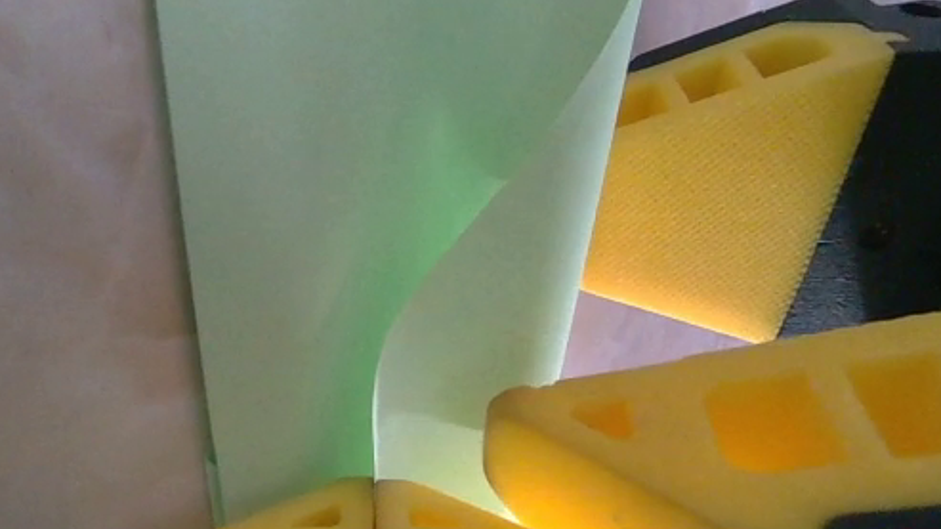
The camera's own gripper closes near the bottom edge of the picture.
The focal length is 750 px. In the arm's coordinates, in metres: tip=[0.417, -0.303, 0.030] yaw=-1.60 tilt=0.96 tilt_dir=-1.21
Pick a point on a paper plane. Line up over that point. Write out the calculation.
Paper plane: pixel (323, 161)
Where the gripper would land: (375, 517)
Error right in the picture ≈ 0.001 m
Error up in the picture ≈ 0.044 m
Picture right, in the arm's axes = (cos(yaw), sin(yaw)) = (cos(-1.60), sin(-1.60)) = (-0.029, -1.000)
Picture up, in the arm's axes = (-sin(yaw), cos(yaw)) = (1.000, -0.029)
Move = error right × picture right + error up × picture up = 0.001 × (-0.029, -1.000) + 0.044 × (1.000, -0.029) = (0.044, -0.002) m
Target = tip + move = (0.417, -0.303) + (0.044, -0.002) = (0.461, -0.305) m
Distance to move = √(0.044² + (-0.002)²) = 0.044 m
Lined up before moving (within 0.02 m)? 0.044 ≥ 0.02, so no
